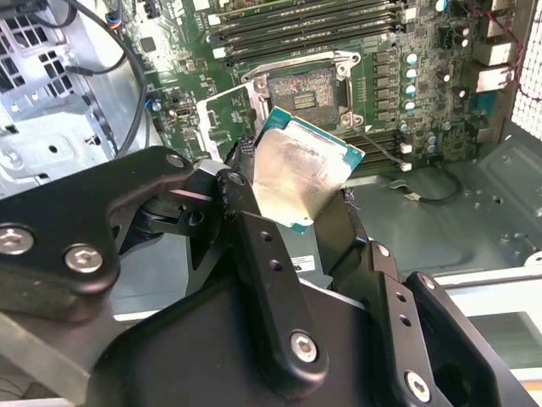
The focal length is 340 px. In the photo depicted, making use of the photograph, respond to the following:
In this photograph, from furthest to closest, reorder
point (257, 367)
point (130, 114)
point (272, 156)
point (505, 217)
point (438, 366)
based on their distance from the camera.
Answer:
point (130, 114) → point (505, 217) → point (272, 156) → point (438, 366) → point (257, 367)

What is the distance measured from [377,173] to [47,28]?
32.7cm

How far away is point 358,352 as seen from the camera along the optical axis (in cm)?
7.6

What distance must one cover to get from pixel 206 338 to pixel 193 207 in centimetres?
5.1

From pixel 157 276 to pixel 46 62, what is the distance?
202 millimetres

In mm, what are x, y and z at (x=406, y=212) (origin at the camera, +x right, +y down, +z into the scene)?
(123, 9, 300)

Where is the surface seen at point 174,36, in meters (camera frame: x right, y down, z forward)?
(-0.078, -0.136, 0.275)

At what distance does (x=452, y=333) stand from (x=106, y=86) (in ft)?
1.09

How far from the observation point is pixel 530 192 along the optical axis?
9.19 inches

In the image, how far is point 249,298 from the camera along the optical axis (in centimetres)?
7.2

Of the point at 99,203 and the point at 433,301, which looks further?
the point at 433,301

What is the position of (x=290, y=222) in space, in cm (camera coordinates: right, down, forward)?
(1.0, 1.0, 16.1)

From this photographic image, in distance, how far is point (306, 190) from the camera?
15.1 centimetres

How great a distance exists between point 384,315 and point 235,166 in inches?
3.10

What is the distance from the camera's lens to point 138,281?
0.958 feet

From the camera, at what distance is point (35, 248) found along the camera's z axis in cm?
5.8

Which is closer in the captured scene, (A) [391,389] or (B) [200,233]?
(A) [391,389]

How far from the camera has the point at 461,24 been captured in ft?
0.86

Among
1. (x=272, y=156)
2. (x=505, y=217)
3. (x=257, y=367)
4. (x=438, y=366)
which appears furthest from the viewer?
(x=505, y=217)

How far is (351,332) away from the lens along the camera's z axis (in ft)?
0.26

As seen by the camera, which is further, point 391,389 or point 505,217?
point 505,217

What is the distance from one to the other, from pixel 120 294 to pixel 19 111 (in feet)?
0.53

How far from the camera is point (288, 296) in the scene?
0.07m
